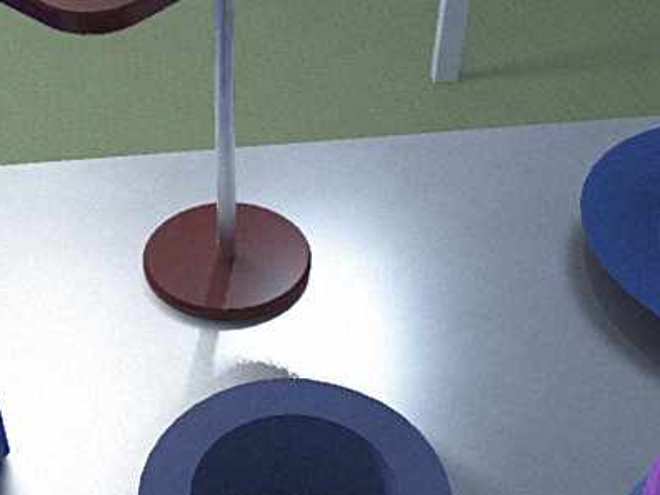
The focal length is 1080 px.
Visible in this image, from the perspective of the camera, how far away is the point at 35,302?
0.525 m

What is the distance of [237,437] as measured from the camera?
0.416 m

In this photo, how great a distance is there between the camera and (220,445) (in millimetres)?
410

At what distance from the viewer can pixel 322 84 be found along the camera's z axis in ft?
7.483

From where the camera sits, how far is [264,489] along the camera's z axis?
1.464ft

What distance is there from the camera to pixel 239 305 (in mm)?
519

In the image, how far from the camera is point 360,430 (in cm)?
41.4

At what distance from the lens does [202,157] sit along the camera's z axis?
622mm

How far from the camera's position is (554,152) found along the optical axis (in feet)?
2.102
